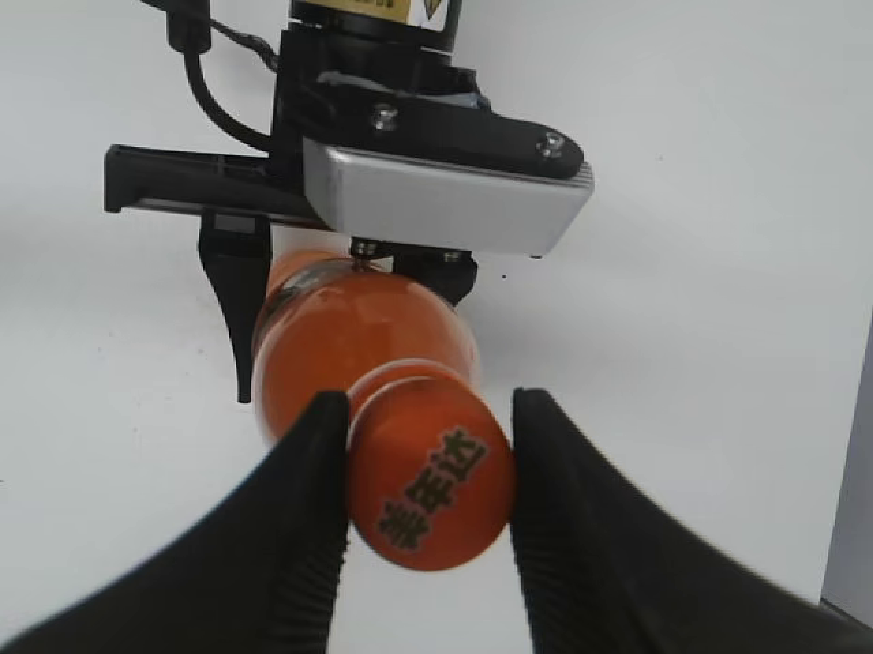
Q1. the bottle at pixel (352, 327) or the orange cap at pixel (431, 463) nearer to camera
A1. orange cap

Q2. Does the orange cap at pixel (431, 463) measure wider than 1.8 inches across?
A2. Nope

